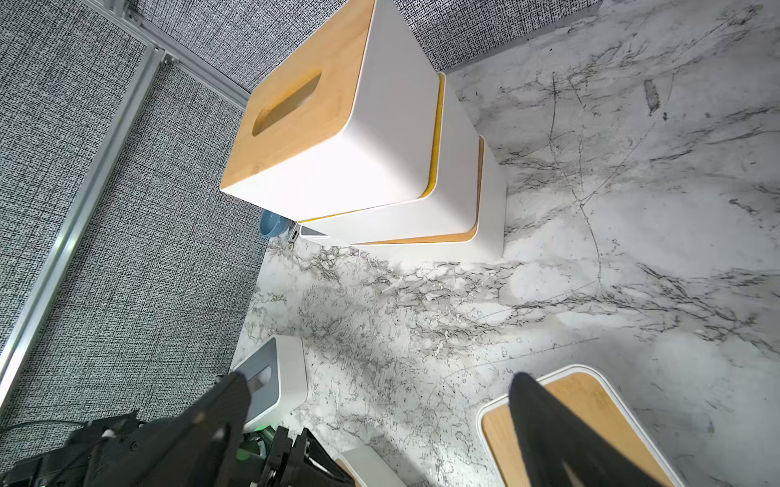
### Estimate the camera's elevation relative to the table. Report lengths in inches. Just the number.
14.5

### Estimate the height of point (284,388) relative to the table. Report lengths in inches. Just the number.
2.1

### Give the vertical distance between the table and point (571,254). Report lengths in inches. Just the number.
0.0

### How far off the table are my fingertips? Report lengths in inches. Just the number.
11.2

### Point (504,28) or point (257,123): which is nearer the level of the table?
point (504,28)

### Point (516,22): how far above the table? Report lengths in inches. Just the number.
0.8

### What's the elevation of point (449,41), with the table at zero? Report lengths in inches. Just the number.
1.7

